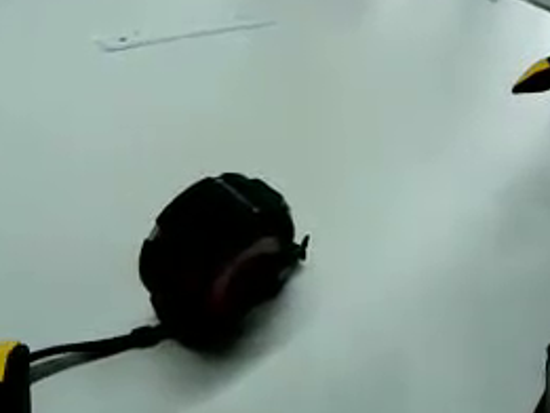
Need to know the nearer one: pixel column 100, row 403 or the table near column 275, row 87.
Pixel column 100, row 403, it seems.

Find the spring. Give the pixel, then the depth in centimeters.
I don't see the spring anywhere in the frame.

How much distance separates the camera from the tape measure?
I'd estimate 20.5 cm.

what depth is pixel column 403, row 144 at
45.2 cm or so.

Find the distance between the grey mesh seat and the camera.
I can't answer that: there isn't a grey mesh seat in the photo.

